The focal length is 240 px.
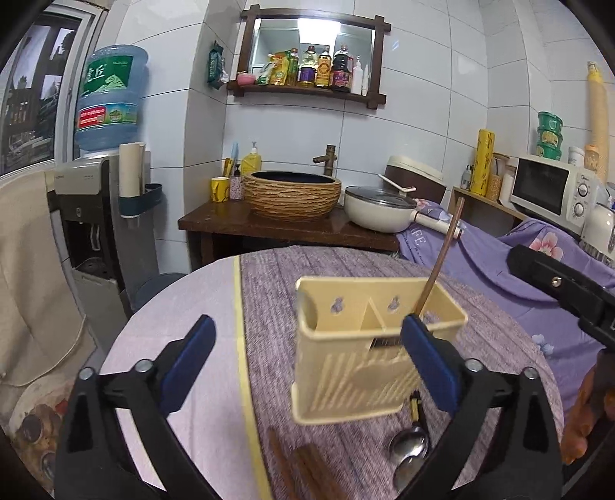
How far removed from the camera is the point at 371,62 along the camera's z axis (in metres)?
0.874

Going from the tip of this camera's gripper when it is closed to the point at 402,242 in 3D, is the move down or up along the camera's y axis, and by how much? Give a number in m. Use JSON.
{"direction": "up", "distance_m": 0.059}

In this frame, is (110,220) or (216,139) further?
(216,139)

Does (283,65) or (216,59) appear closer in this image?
(216,59)

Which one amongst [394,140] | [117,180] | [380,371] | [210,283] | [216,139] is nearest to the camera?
[380,371]

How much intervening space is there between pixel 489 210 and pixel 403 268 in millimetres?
846

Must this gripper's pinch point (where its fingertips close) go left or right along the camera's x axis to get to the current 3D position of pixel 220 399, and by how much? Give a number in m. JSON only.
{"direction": "left", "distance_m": 0.100}

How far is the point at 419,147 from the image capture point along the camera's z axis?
1065mm

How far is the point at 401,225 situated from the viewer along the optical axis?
2.562 feet

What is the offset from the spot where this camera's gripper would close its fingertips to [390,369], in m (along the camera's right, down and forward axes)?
(0.069, 0.065, 0.038)

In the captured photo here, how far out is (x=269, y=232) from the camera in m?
0.764

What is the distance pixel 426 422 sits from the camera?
200 millimetres

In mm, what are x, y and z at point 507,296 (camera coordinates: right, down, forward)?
(648, 153, 550)

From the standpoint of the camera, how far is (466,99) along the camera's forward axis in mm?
920

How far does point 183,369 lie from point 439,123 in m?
1.395

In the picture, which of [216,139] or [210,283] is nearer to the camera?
[210,283]

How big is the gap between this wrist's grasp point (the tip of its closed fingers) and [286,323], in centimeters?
24.4

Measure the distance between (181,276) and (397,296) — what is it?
899mm

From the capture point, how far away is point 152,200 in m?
0.651

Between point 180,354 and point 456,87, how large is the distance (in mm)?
1535

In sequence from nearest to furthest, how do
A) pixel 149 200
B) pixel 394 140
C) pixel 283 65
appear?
pixel 149 200 → pixel 283 65 → pixel 394 140

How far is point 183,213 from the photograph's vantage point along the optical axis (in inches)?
31.70

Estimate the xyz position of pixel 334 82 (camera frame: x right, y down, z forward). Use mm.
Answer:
(119, -729, 852)

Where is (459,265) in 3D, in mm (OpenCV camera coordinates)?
(519, 58, 687)

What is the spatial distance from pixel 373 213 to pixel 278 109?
0.705m

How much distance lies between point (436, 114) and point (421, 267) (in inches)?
37.19

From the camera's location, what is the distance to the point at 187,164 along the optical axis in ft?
2.496
